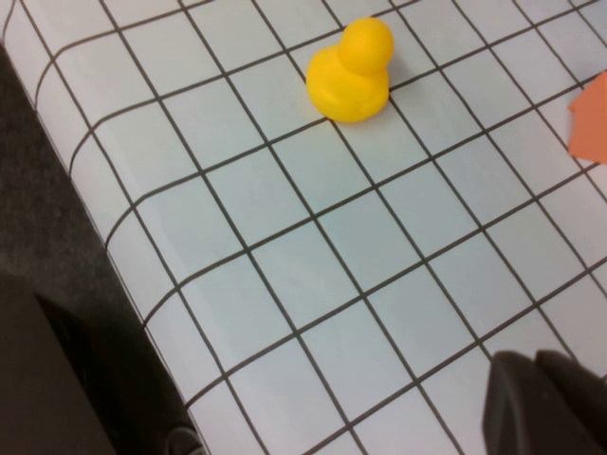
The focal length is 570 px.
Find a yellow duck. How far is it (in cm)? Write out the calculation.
Pixel: (350, 72)
Opposite edges: (343, 122), (354, 21)
Apparent size = √((354 - 343)² + (122 - 21)²) = 102 px
Real size ≈ 5.1 cm
Distance from the camera = focal length · real size / apparent size = 570 · 5.1 / 102 = 28.5 cm
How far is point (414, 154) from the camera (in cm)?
31.6
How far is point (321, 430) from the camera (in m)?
0.256
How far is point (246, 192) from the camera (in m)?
0.295
